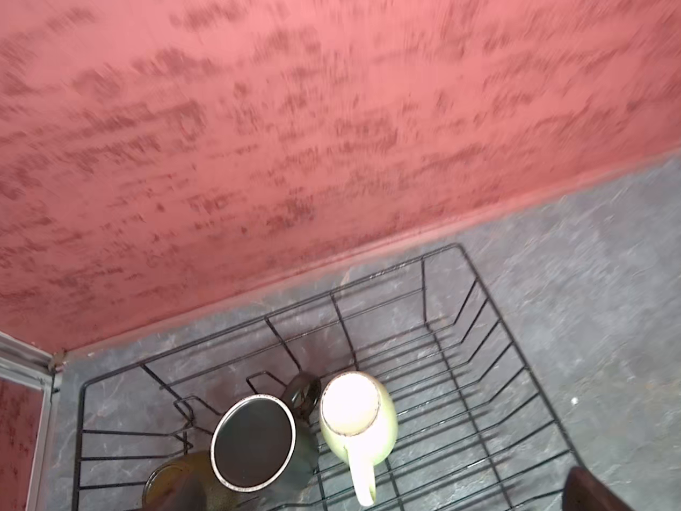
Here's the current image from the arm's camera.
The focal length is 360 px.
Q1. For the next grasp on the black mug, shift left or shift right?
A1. left

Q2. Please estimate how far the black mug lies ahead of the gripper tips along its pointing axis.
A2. ~17.7 cm

